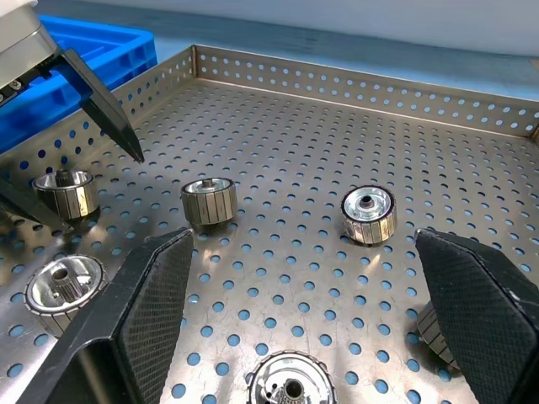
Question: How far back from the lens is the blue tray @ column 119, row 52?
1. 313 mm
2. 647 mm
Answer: 1.

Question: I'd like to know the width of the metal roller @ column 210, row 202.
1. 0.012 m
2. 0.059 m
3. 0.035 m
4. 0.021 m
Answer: 3.

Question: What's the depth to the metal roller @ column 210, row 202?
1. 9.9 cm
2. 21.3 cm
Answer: 2.

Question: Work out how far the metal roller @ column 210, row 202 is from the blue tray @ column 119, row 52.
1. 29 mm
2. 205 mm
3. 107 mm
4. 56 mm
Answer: 2.

